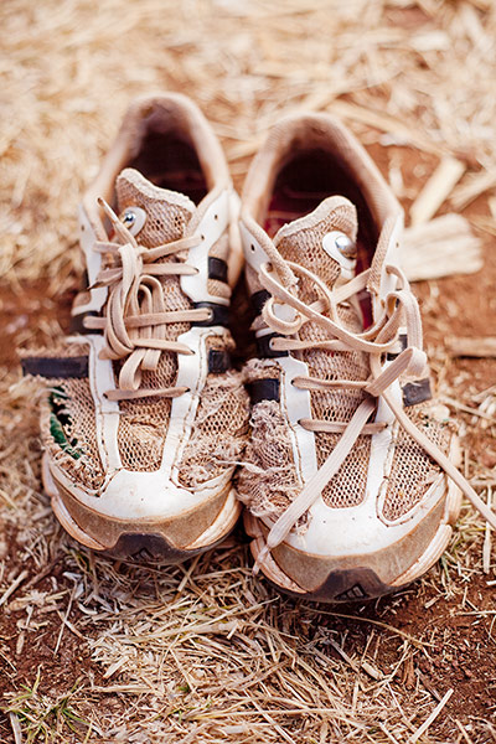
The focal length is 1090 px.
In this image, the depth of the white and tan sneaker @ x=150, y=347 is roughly 539 mm.
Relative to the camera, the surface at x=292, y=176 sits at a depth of 595 mm.
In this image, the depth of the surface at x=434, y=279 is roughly 647 mm.
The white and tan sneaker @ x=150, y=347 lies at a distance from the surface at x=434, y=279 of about 198 mm.
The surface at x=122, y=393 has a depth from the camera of 537 mm.
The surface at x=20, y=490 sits 576 mm from the camera.
